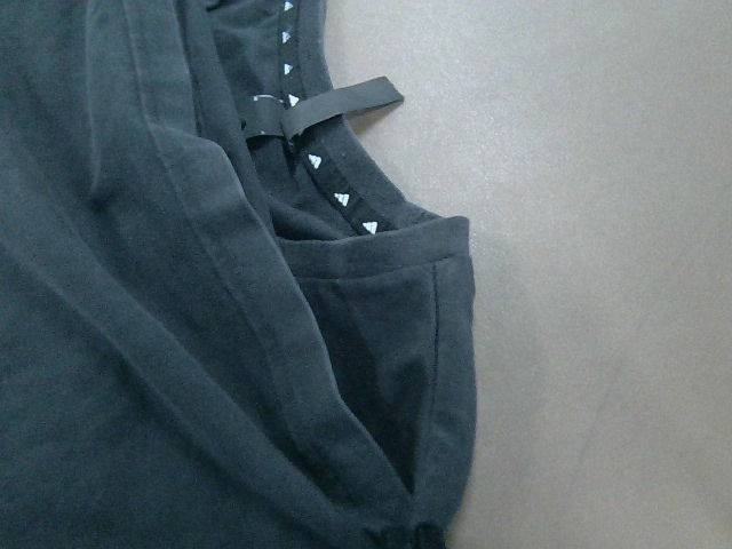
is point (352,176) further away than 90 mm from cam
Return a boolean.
true
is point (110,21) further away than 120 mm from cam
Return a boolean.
true
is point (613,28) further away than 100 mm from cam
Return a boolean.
true
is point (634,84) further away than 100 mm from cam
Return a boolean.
true
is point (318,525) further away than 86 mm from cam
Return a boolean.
true
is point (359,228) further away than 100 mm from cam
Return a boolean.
true
